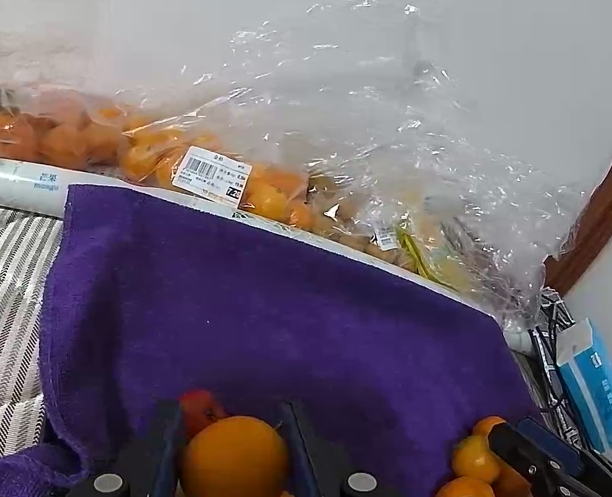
Out of the spot at pixel x=349, y=185 and the small red fruit seen at x=200, y=409, which is closer in? -> the small red fruit seen at x=200, y=409
The purple towel seen at x=270, y=309 closer than the spot at pixel x=439, y=201? (yes/no) -> yes
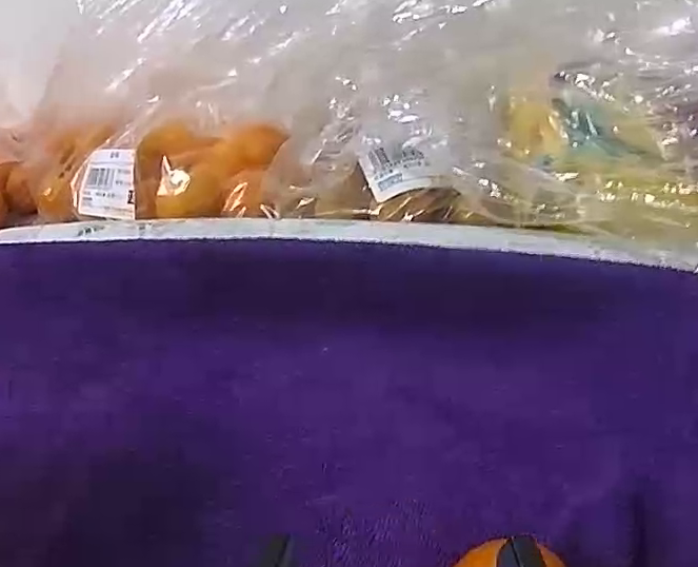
Out of the spot at pixel x=210, y=313 and the spot at pixel x=585, y=443, which is closer in? -> the spot at pixel x=585, y=443
The towel seen at x=280, y=389 closer than the spot at pixel x=139, y=37? (yes/no) -> yes
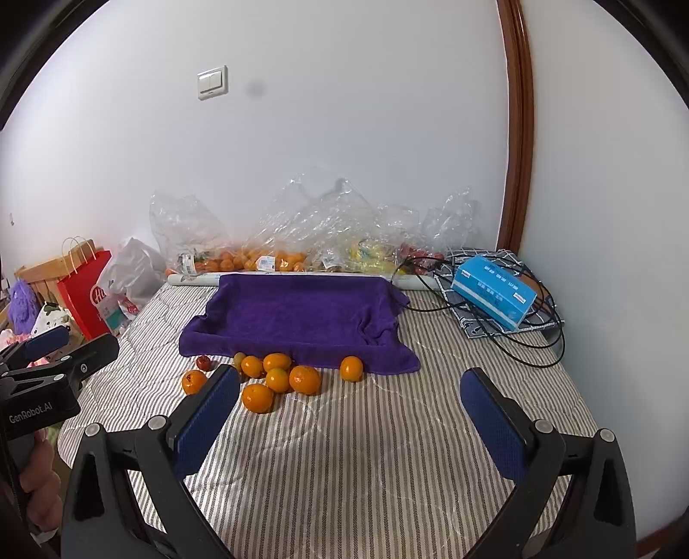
Out of the spot at pixel x=560, y=424 and the small red fruit seen at x=204, y=362, which is closer in? -> the spot at pixel x=560, y=424
The spot at pixel x=246, y=209 closer than the purple towel seen at x=297, y=314? (yes/no) -> no
